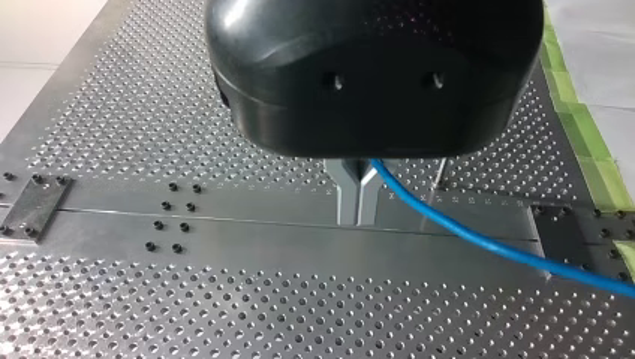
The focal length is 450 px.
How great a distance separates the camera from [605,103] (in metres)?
0.707

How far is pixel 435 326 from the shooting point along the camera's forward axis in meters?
0.466

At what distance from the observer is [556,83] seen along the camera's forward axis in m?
0.737

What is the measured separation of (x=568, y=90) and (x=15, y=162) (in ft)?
2.663

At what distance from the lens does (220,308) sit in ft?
1.548

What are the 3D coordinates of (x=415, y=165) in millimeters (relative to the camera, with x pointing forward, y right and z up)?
(612, 125, 38)

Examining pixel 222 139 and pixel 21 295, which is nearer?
pixel 21 295

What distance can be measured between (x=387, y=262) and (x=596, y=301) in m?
0.224

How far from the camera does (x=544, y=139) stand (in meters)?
0.648

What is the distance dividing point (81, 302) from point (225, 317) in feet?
0.497

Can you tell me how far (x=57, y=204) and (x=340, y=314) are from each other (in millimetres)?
367

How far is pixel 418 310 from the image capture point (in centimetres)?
48.0

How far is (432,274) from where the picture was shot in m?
0.504

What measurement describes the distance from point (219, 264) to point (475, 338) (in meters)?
0.281

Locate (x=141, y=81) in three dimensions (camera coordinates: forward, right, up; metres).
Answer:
(0.717, -0.284, 0.176)

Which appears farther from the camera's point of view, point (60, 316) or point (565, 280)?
point (565, 280)

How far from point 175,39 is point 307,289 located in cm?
53.7

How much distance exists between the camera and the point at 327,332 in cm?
46.2

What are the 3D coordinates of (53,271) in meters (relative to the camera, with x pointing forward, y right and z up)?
(0.497, -0.293, -0.085)

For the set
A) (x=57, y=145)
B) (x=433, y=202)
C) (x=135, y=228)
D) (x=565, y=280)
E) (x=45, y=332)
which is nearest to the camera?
(x=45, y=332)

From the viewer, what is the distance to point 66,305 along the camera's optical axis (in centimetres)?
47.4

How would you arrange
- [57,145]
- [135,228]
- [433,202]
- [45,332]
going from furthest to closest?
[57,145]
[433,202]
[135,228]
[45,332]
